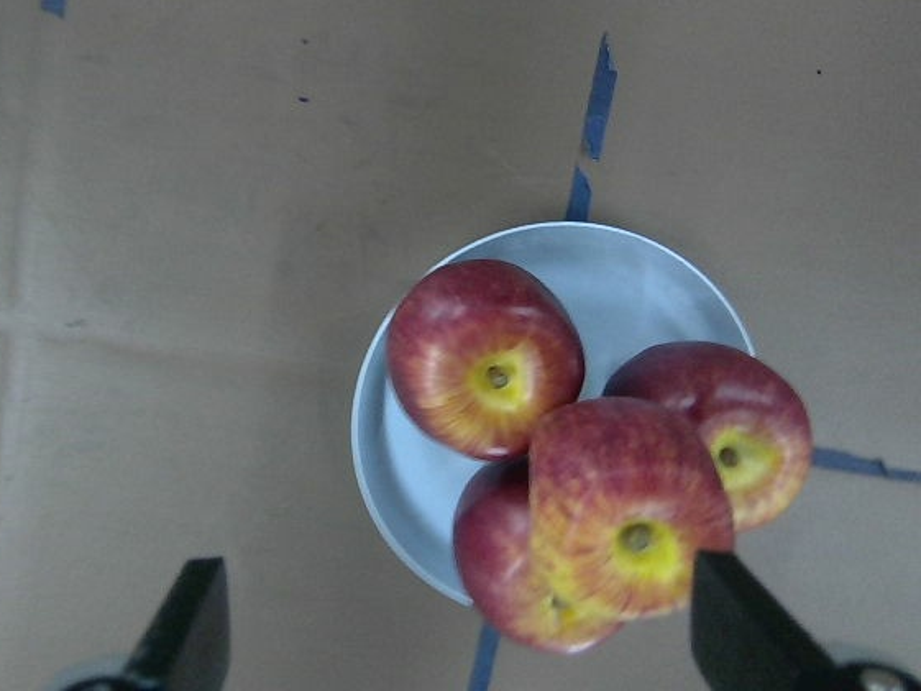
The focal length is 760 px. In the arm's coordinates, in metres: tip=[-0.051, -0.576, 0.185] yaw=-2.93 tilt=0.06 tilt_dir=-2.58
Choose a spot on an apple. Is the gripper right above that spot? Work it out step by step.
Apple: at (485, 353)
Going straight down, the gripper lands at: (415, 429)
Gap right in the picture ≈ 0.025 m
Gap up in the picture ≈ 0.028 m
Picture right, in the arm's axes = (cos(yaw), sin(yaw)) = (cos(-2.93), sin(-2.93)) = (-0.978, -0.210)
Picture up, in the arm's axes = (-sin(yaw), cos(yaw)) = (0.210, -0.978)
Move = gap right · picture right + gap up · picture up = 0.025 · (-0.978, -0.210) + 0.028 · (0.210, -0.978) = (-0.019, -0.033) m
Goal = tip + move = (-0.051, -0.576) + (-0.019, -0.033) = (-0.070, -0.609) m
Distance to move = √((-0.019)² + (-0.033)²) = 0.038 m
Lined up (within 0.02 m)? 0.038 ≥ 0.02, so no
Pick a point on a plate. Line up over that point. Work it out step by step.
Plate: at (631, 292)
Going straight down, the gripper lands at: (415, 429)
Gap right in the picture ≈ 0.099 m
Gap up in the picture ≈ 0.044 m
Picture right, in the arm's axes = (cos(yaw), sin(yaw)) = (cos(-2.93), sin(-2.93)) = (-0.978, -0.210)
Picture up, in the arm's axes = (-sin(yaw), cos(yaw)) = (0.210, -0.978)
Move = gap right · picture right + gap up · picture up = 0.099 · (-0.978, -0.210) + 0.044 · (0.210, -0.978) = (-0.088, -0.064) m
Goal = tip + move = (-0.051, -0.576) + (-0.088, -0.064) = (-0.139, -0.640) m
Distance to move = √((-0.088)² + (-0.064)²) = 0.109 m
Lined up before moving (within 0.02 m)? 0.109 ≥ 0.02, so no
